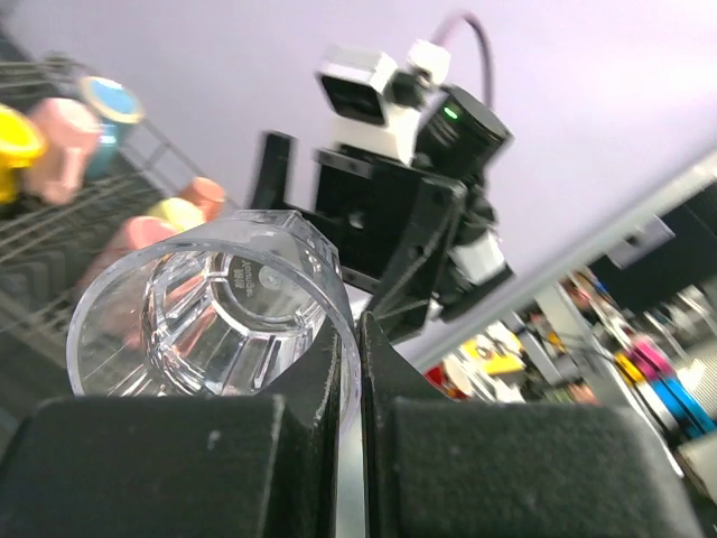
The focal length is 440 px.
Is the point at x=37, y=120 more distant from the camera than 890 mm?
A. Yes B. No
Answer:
B
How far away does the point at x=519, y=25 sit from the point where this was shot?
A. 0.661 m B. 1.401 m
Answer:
A
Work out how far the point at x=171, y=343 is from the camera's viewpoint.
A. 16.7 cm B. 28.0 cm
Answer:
A
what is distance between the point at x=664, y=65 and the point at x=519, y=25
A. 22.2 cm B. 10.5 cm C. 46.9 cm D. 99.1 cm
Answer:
A
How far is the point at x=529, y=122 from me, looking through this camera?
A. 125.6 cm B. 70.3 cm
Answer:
B
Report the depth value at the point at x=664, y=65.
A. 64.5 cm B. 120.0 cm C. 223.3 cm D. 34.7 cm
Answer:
A
